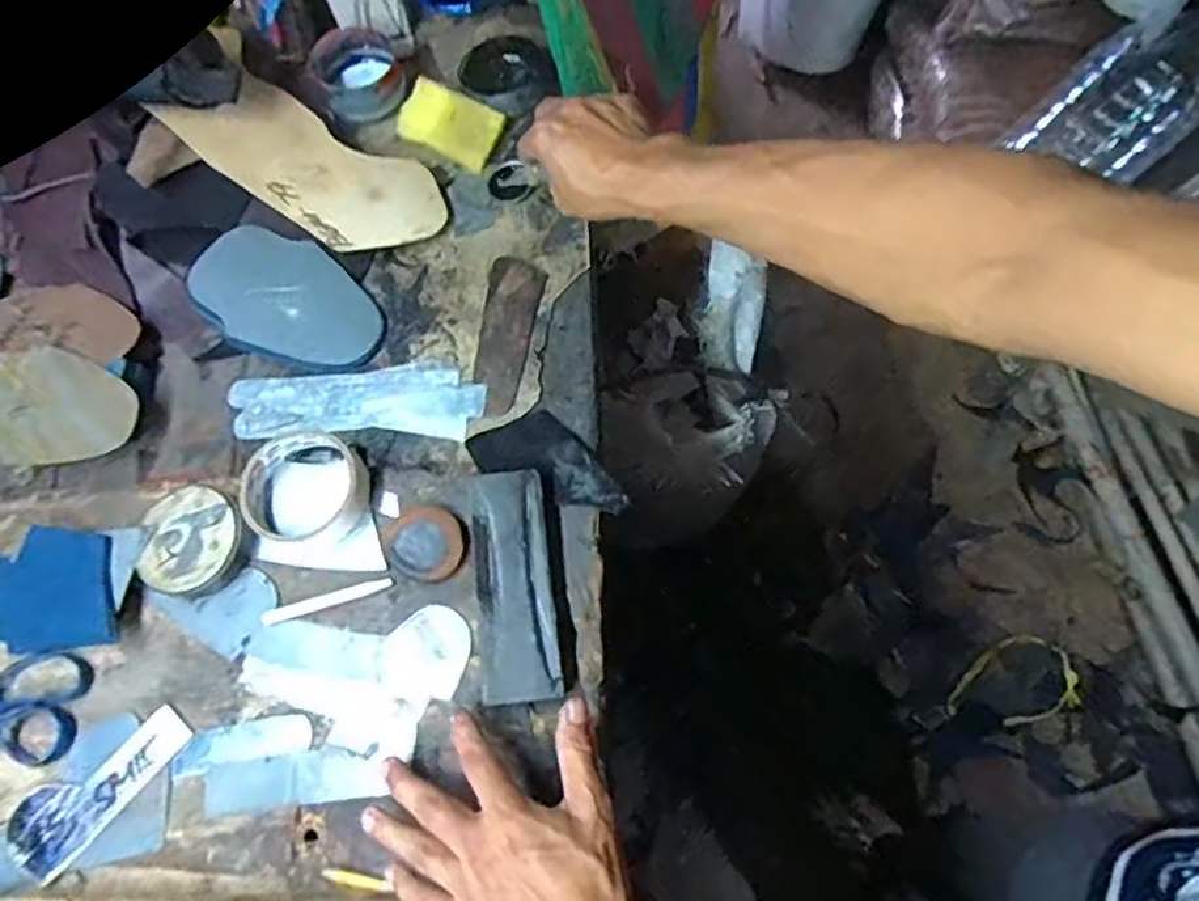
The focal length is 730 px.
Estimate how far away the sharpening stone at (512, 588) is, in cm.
48.7
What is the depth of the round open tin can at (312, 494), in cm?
52.4
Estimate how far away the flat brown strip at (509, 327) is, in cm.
58.1
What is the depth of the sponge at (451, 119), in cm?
64.3
